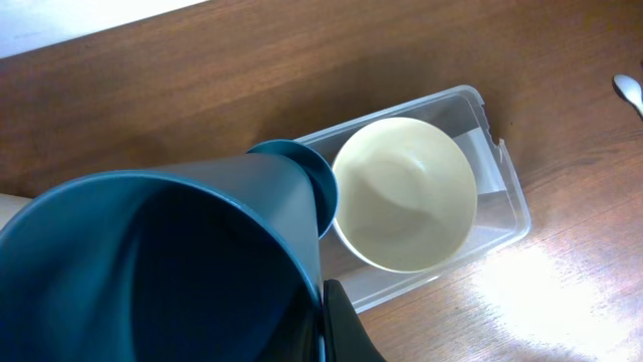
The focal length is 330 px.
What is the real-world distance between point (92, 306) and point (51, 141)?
0.40 metres

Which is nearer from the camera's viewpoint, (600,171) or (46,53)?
(46,53)

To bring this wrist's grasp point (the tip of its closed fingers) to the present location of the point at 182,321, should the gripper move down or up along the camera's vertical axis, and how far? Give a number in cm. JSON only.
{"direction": "down", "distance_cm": 2.5}

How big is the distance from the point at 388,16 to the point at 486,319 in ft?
1.49

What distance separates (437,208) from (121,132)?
41.1 centimetres

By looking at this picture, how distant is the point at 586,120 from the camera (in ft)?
1.65

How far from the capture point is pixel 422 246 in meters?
0.38

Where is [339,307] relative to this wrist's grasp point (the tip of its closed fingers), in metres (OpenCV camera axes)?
(0.005, -0.005, -0.021)

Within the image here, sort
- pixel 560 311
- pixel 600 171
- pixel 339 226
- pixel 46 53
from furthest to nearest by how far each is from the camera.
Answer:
pixel 600 171 → pixel 560 311 → pixel 46 53 → pixel 339 226

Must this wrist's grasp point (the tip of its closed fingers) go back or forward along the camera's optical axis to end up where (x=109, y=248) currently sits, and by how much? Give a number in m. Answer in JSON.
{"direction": "forward", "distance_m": 0.022}

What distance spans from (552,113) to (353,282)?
39.9cm

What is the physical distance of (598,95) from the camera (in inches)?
20.15

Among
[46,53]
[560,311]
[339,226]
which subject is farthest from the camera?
[560,311]

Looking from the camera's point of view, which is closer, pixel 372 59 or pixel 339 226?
pixel 339 226

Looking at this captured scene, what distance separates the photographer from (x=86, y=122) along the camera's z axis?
40.8 centimetres

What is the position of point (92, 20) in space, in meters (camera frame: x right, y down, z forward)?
(-0.291, -0.204, 0.409)

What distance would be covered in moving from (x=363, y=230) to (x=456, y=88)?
0.20m

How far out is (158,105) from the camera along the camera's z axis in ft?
1.39

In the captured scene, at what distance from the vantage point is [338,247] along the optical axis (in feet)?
1.41

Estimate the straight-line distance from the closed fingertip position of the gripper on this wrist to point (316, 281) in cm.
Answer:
1.3

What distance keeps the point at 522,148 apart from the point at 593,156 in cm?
12.0

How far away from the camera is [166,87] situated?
426mm

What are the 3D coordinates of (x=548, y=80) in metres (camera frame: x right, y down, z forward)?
(0.351, -0.157, 0.503)

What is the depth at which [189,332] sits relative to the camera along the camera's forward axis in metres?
0.13

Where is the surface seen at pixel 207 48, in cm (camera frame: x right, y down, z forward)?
(-15.6, -18.1, 44.1)

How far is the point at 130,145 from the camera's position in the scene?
1.349 feet
